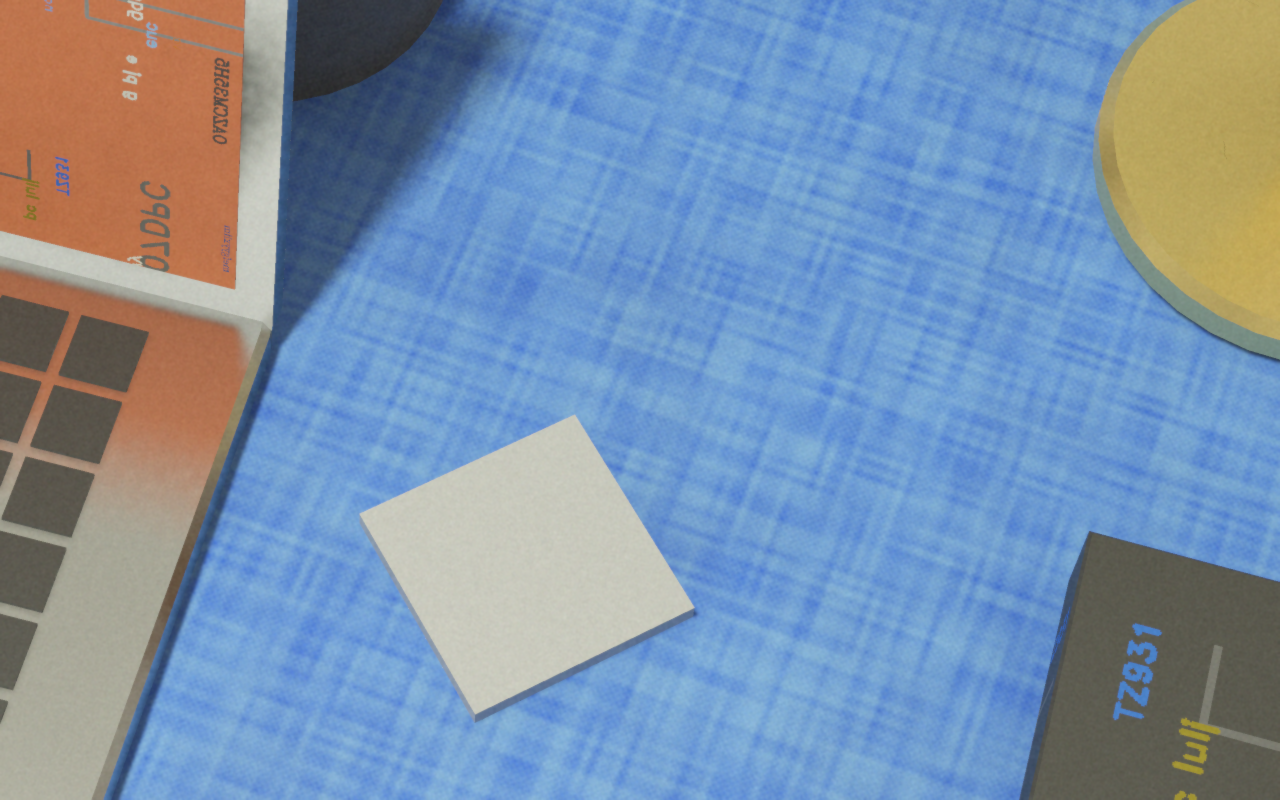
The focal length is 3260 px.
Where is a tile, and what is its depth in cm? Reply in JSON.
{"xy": [525, 567], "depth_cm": 72.8}
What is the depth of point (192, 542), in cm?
71.9
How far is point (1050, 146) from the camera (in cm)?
79.8
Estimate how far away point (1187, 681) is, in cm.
70.0
